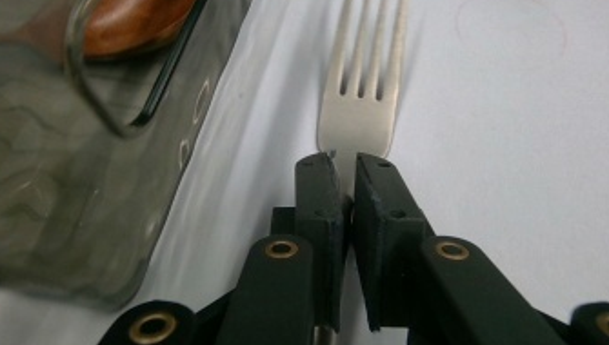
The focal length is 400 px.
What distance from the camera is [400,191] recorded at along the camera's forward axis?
0.081 metres

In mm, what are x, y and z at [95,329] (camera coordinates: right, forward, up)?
(-54, 103, -41)

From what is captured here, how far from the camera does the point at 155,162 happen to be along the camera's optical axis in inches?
3.99

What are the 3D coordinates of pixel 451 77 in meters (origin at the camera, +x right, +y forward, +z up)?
(0.050, 0.133, 0.033)

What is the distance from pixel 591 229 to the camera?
109 millimetres

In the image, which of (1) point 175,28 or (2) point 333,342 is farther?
(1) point 175,28

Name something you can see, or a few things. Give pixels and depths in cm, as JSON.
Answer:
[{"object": "fork", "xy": [362, 80], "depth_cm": 12.5}]

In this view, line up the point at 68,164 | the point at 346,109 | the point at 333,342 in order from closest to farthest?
the point at 68,164 < the point at 333,342 < the point at 346,109

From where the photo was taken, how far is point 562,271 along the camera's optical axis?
104 mm

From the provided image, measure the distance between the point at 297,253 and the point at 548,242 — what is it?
0.262 feet

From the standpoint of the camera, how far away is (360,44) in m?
0.132

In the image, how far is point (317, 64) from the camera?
136 millimetres

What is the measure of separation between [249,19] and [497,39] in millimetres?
91

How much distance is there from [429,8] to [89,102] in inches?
4.92

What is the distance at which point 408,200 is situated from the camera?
7.8 cm

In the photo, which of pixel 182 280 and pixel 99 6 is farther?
pixel 99 6

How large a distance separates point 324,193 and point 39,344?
0.279 feet

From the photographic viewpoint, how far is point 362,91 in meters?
0.123
